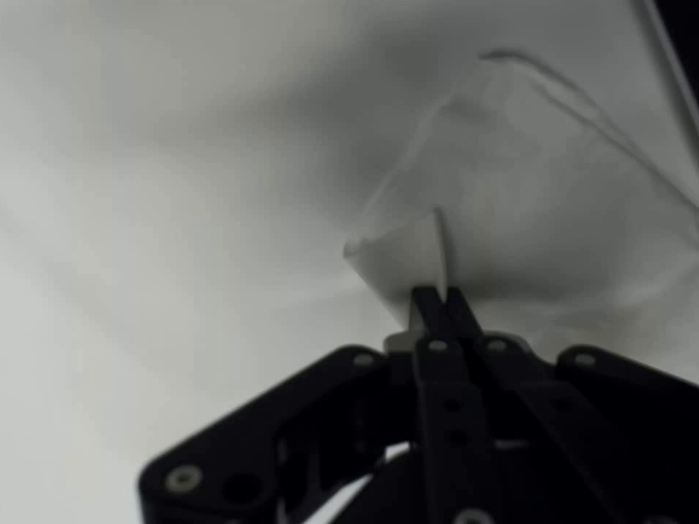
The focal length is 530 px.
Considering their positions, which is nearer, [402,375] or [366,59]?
[402,375]

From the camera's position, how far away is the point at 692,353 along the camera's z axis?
7.20 inches

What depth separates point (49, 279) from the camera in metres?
0.181

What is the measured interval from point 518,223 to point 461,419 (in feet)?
0.303

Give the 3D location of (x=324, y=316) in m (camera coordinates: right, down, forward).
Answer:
(-0.009, 0.019, 0.186)

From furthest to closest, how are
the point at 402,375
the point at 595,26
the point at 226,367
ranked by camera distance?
1. the point at 226,367
2. the point at 595,26
3. the point at 402,375

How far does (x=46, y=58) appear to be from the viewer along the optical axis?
0.159 metres

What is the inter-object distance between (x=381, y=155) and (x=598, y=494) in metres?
0.116

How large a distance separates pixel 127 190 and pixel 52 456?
113 millimetres

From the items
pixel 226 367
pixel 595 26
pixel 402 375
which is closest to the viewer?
pixel 402 375

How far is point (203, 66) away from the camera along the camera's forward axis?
160mm

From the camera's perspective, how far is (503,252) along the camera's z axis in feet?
0.567

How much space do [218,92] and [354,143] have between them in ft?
0.145

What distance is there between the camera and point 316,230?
0.176 m

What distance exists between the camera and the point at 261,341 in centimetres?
18.9

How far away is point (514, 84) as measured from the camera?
0.160 meters

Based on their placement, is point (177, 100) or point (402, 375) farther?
point (177, 100)

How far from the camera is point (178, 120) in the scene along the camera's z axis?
16.5 cm

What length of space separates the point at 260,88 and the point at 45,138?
70 millimetres

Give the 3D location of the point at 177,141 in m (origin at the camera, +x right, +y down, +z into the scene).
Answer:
(-0.054, -0.038, 0.167)

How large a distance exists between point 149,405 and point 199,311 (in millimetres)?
44

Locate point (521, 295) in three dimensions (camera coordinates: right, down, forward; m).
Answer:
(0.057, 0.011, 0.177)
